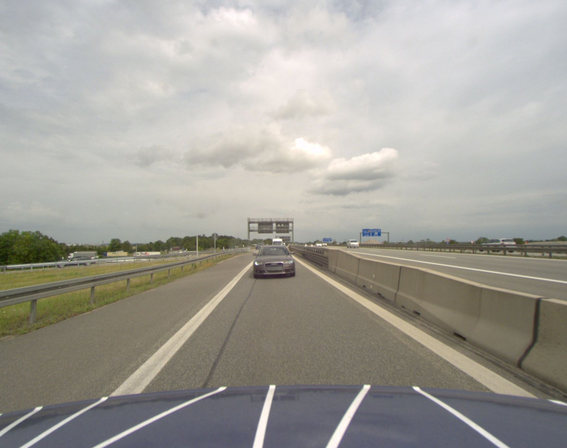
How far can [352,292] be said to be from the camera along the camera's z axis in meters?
8.85

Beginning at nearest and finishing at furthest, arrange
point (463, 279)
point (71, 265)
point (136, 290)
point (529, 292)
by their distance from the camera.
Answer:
point (529, 292)
point (136, 290)
point (463, 279)
point (71, 265)

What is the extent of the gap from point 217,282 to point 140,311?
5190mm

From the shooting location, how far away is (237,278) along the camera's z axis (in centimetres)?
1322

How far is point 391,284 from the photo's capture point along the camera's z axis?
7.08m

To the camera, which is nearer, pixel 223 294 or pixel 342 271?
pixel 223 294

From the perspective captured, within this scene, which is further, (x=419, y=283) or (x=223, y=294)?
(x=223, y=294)

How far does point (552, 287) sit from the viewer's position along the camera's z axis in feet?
29.8

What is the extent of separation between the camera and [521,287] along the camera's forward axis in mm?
9192

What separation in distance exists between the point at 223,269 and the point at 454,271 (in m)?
13.4

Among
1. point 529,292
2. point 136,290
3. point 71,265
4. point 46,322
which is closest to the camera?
point 46,322

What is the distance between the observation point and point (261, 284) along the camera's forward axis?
1110 cm

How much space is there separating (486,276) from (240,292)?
10.3m

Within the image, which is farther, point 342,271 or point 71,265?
point 71,265

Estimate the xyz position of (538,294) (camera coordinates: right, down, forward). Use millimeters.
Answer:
(7132, 2007, 8027)

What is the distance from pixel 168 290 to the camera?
411 inches

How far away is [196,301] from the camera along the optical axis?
8.23m

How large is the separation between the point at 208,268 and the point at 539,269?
1889 cm

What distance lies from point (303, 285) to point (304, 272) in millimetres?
4326

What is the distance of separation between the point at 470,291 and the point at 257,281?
7642mm

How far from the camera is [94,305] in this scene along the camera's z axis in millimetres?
7826

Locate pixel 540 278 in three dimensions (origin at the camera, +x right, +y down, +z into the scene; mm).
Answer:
(9838, 2128, 11015)

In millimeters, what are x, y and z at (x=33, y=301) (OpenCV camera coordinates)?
(-5335, 1639, 5619)
